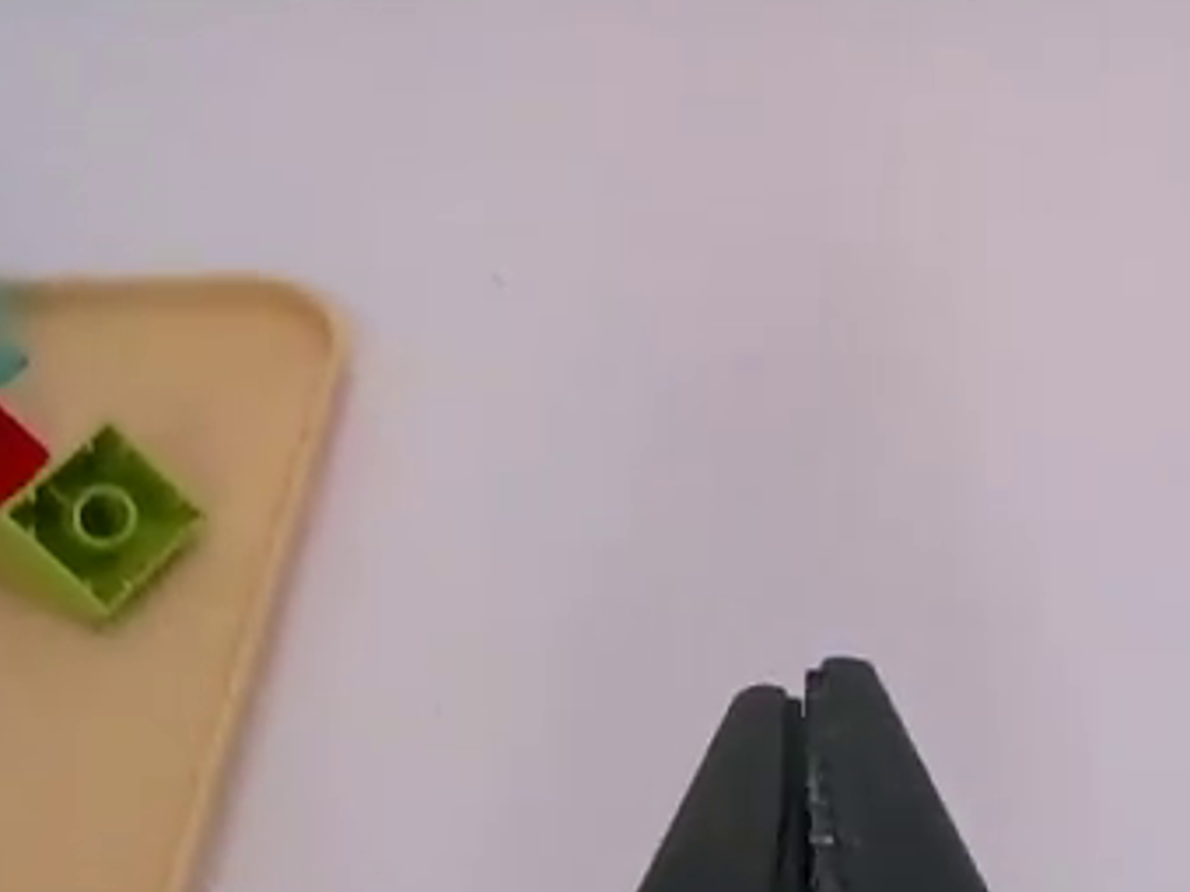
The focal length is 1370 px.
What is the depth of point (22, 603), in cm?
30.5
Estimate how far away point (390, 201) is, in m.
0.42
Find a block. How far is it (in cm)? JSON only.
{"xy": [89, 536], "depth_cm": 29.5}
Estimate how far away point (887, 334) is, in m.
0.38
